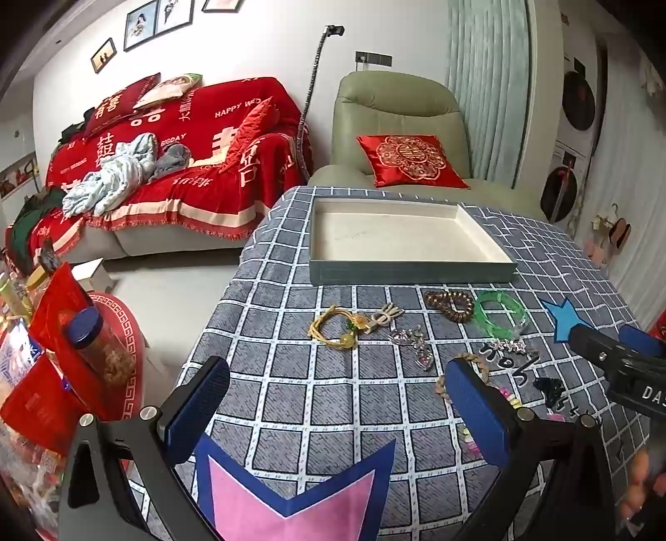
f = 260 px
The estimated depth of the spot at (302, 130) from the camera is 33 inches.
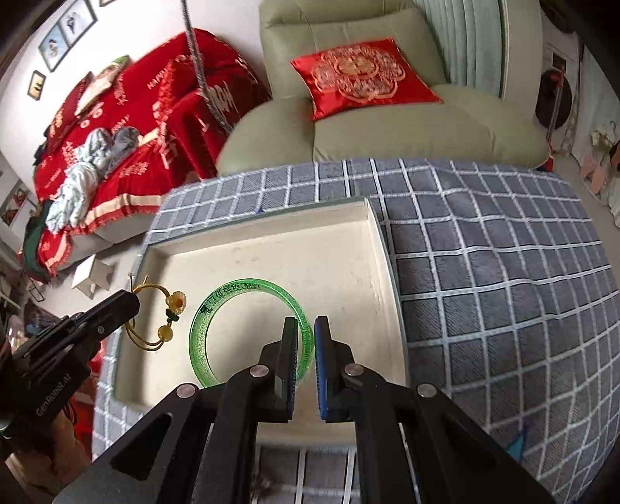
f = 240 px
The estimated depth of the spot at (497, 284) from the camera is 7 inches.
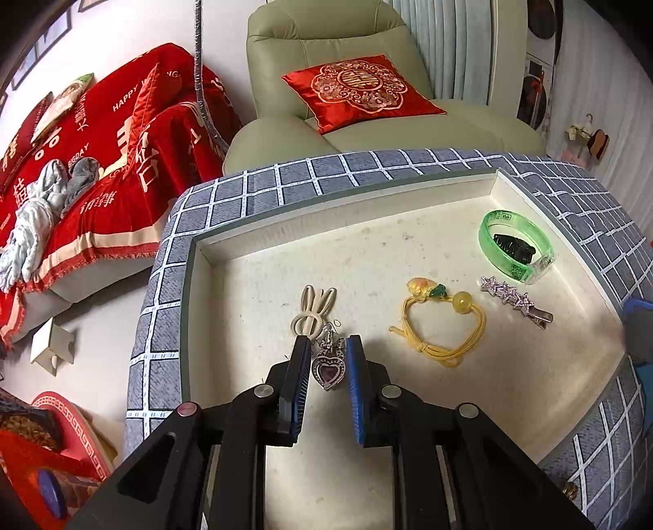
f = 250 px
The estimated depth of the spot at (218, 279) from the camera is 7 inches.
